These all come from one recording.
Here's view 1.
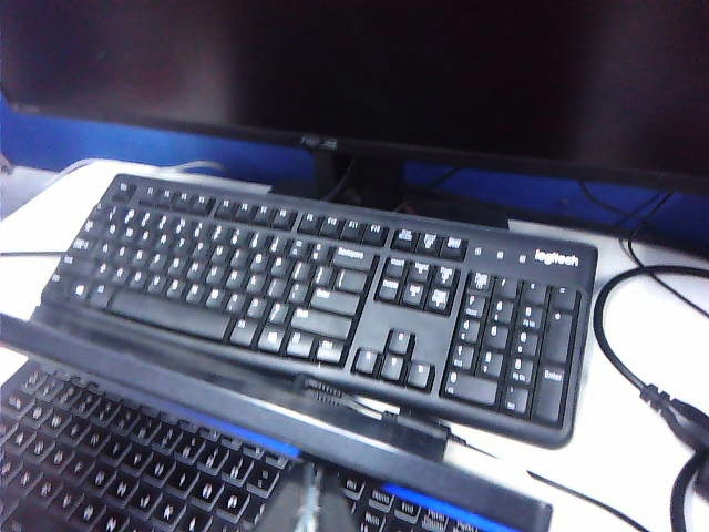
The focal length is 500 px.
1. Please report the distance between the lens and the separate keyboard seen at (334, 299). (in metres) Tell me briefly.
The separate keyboard seen at (334, 299) sits about 0.384 metres away.
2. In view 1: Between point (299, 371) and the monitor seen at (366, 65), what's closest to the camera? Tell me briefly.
The monitor seen at (366, 65) is closer.
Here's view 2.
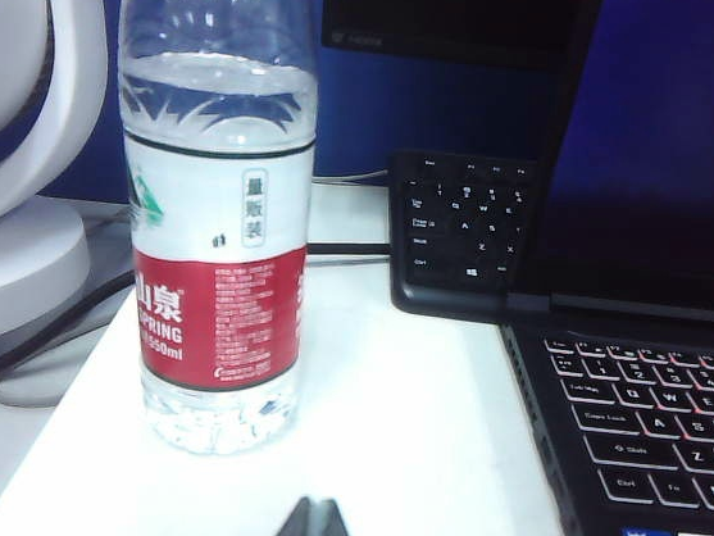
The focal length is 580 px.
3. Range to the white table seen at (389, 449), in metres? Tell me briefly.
I'd estimate 0.255 metres.
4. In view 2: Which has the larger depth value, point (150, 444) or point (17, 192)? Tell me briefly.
I think point (17, 192).
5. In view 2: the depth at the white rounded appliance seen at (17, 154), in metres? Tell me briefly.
Looks like 0.353 metres.
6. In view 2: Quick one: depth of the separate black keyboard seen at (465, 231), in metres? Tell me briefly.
Roughly 0.384 metres.
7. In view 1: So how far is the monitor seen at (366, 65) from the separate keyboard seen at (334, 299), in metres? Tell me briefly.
Just about 0.169 metres.
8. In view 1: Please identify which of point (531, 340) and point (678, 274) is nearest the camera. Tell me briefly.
Point (531, 340) sits closer.
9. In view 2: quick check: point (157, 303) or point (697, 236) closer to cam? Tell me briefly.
Point (157, 303), by the look of it.
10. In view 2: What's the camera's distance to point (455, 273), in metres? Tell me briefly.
It's roughly 0.357 metres from the lens.
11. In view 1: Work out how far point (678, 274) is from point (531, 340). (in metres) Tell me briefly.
~0.179 metres
